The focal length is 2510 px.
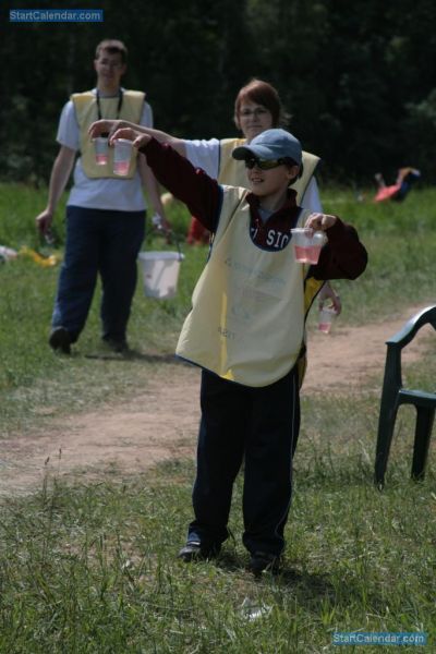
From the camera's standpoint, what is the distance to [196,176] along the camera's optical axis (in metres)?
8.58

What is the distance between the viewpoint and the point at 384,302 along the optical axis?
21.7 m

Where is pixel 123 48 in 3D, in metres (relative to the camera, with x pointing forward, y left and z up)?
(16.23, 0.61, 1.80)

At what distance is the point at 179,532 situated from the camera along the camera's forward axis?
30.9 ft

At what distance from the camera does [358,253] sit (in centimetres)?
844

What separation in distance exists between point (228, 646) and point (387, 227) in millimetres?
24046

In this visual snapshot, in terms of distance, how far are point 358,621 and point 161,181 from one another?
1.72m

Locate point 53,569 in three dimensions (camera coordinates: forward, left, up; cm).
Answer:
(832, 54, -80)

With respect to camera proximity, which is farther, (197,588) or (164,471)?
(164,471)

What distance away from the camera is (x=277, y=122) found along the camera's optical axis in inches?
432

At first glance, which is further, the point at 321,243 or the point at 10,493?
the point at 10,493

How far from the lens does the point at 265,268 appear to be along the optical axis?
8.62m

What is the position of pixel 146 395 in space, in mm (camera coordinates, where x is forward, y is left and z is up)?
(15047, 428, -409)

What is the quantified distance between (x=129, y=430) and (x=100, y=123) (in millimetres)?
4875

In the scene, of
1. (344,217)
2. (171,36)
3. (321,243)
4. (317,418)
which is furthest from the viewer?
(171,36)

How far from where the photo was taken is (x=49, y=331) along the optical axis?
17.6 meters

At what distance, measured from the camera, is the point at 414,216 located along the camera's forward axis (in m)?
32.6

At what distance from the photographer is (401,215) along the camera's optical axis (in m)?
32.7

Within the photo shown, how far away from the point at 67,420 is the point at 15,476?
2.38 m

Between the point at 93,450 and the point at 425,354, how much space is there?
5531mm

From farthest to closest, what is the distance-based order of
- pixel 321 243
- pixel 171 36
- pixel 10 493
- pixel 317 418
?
1. pixel 171 36
2. pixel 317 418
3. pixel 10 493
4. pixel 321 243

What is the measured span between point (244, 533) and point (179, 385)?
6.83 meters

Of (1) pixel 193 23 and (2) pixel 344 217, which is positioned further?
(1) pixel 193 23
